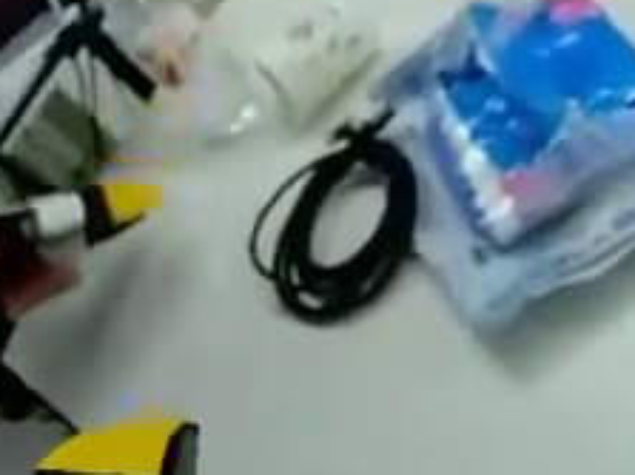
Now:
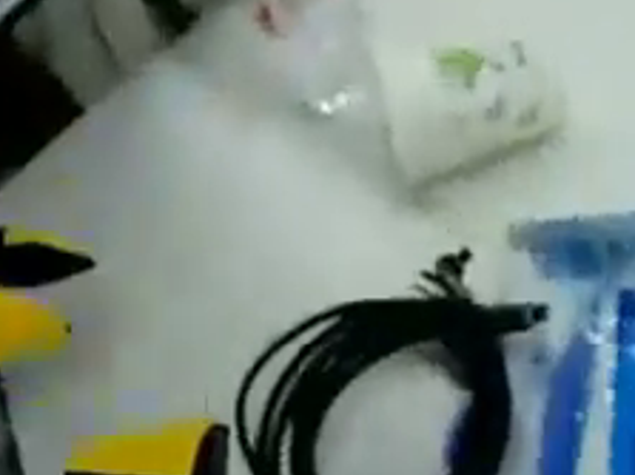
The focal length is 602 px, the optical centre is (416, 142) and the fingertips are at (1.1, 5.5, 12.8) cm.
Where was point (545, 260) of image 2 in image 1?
[394, 95]
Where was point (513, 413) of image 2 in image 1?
[415, 169]
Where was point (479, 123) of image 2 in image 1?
[326, 56]
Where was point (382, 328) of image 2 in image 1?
[327, 174]
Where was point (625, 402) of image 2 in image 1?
[470, 120]
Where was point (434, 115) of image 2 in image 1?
[297, 62]
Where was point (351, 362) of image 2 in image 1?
[316, 198]
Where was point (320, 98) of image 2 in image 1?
[229, 123]
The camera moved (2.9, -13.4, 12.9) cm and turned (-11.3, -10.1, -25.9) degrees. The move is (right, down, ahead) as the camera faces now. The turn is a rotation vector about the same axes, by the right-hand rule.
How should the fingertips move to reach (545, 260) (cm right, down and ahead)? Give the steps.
Match in image 1: (394, 95)
Lens distortion: small
With the camera's turn undone = (394, 95) rotated by (11.3, 10.1, 25.9) degrees = (550, -6)
Disparity in y = -6 - 260 = -266 px
Pixels from centre = -6 - 142 = -148 px
Depth = (focal length * move down - pixels from centre * move ahead) / disparity = (602 * (-13.4) - (-148) * 12.9) / (-266) = (-8066.8 - (-1909.2)) / (-266) = -6157.6 / (-266) = 23.1 cm
Right of the camera: about 5.1 cm
Down from the camera: about 4.7 cm
From the fingertips = (right, down, depth) - fingertips = (5.1, 4.7, 23.1) - (1.1, 5.5, 12.8) = (4.0, -0.8, 10.3) cm
Would closing now pinch that exact spot? no
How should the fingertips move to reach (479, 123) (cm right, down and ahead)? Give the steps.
Match in image 1: (326, 56)
Lens distortion: small
With the camera's turn undone = (326, 56) rotated by (11.3, 10.1, 25.9) degrees = (504, -74)
Disparity in y = -74 - 123 = -197 px
Pixels from centre = -74 - 142 = -216 px
Depth = (focal length * move down - pixels from centre * move ahead) / disparity = (602 * (-13.4) - (-216) * 12.9) / (-197) = (-8066.8 - (-2786.4)) / (-197) = -5280.4 / (-197) = 26.8 cm
Right of the camera = (x - centre x) * depth / focal length = (479 - 416) * 26.8 / 602 = 2.8 cm
Down from the camera = (y - centre y) * depth / focal length = (123 - 142) * 26.8 / 602 = -0.8 cm
From the fingertips = (right, down, depth) - fingertips = (2.8, -0.8, 26.8) - (1.1, 5.5, 12.8) = (1.7, -6.3, 14.0) cm
Would closing now pinch that exact spot? no
